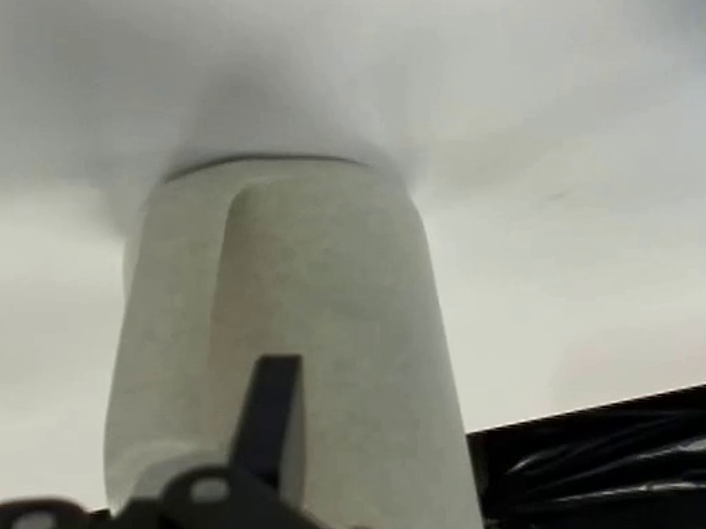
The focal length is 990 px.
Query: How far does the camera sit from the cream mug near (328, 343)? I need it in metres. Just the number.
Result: 0.205
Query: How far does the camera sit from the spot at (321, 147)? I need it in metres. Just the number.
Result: 0.234
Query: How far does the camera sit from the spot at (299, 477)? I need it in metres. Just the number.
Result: 0.142
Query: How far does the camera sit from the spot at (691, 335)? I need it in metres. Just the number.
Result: 0.470
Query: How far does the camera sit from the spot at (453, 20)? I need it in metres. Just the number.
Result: 0.193
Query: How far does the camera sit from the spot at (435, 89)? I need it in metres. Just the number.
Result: 0.216
